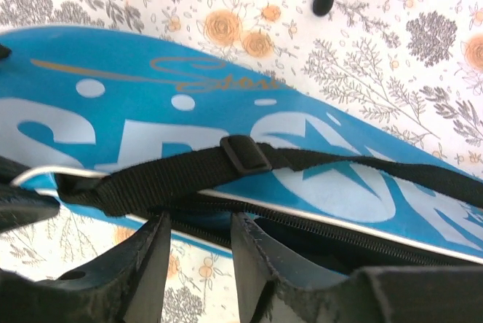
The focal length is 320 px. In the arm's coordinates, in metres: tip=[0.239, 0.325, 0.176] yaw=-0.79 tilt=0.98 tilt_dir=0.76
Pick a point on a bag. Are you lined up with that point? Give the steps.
Bag: pixel (156, 130)
Going straight down, the gripper lands at: (199, 217)
Gap right in the picture ≈ -0.028 m
Gap up in the picture ≈ 0.056 m
Picture right, in the arm's axes = (cos(yaw), sin(yaw)) = (cos(-0.79), sin(-0.79)) = (0.704, -0.710)
Picture up, in the arm's axes = (-sin(yaw), cos(yaw)) = (0.710, 0.704)
Move = gap right × picture right + gap up × picture up = -0.028 × (0.704, -0.710) + 0.056 × (0.710, 0.704) = (0.020, 0.059) m
New position = tip + move = (0.239, 0.325) + (0.020, 0.059) = (0.259, 0.384) m
Distance to move = √(0.020² + 0.059²) = 0.062 m
Lined up (within 0.02 m)? 0.062 ≥ 0.02, so no
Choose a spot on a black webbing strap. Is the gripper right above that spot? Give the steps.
Black webbing strap: pixel (143, 186)
Going straight down, the gripper lands at: (199, 217)
Gap right in the picture ≈ -0.024 m
Gap up in the picture ≈ 0.014 m
Picture right, in the arm's axes = (cos(yaw), sin(yaw)) = (cos(-0.79), sin(-0.79)) = (0.704, -0.710)
Picture up, in the arm's axes = (-sin(yaw), cos(yaw)) = (0.710, 0.704)
Move = gap right × picture right + gap up × picture up = -0.024 × (0.704, -0.710) + 0.014 × (0.710, 0.704) = (-0.007, 0.027) m
New position = tip + move = (0.239, 0.325) + (-0.007, 0.027) = (0.232, 0.352) m
Distance to move = √((-0.007)² + 0.027²) = 0.028 m
Lined up (within 0.02 m)? 0.028 ≥ 0.02, so no
